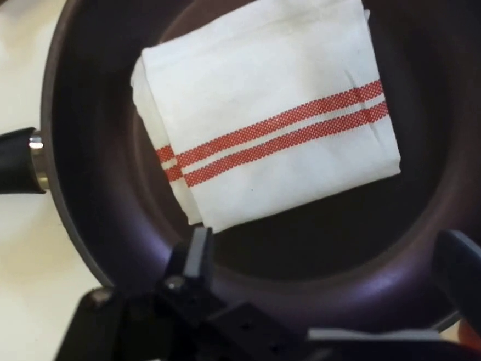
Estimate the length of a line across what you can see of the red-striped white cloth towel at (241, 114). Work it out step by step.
True span ≈ 15.1 cm
Endpoints: (153, 143), (377, 70)
Apparent span = √((377 - 153)² + (143 - 70)²) = 236 px
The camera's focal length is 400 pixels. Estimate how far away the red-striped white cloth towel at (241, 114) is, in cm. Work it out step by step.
Distance = focal length × true span / apparent span = 400 × 15.1 / 236 = 25.6 cm
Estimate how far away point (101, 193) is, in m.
0.284
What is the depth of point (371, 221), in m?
0.305
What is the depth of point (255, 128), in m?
0.263
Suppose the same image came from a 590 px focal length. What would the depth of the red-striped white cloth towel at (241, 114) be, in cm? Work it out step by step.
Distance = focal length × true span / apparent span = 590 × 15.1 / 236 = 37.8 cm
